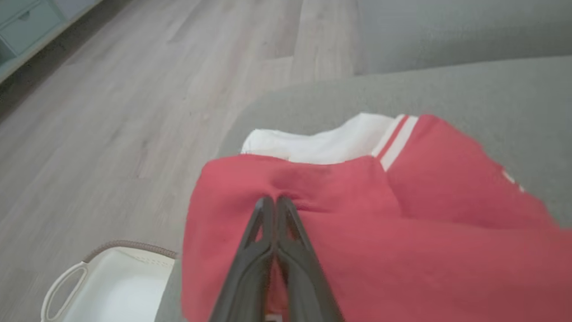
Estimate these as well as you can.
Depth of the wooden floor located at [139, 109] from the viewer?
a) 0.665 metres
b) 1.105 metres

b) 1.105 metres

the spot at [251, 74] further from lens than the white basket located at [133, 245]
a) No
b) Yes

b) Yes

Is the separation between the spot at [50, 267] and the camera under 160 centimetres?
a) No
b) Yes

b) Yes

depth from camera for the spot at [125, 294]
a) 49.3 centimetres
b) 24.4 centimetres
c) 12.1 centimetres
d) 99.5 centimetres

a) 49.3 centimetres

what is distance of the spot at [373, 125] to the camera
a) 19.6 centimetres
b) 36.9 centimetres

a) 19.6 centimetres

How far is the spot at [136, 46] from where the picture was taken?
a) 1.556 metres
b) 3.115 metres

a) 1.556 metres

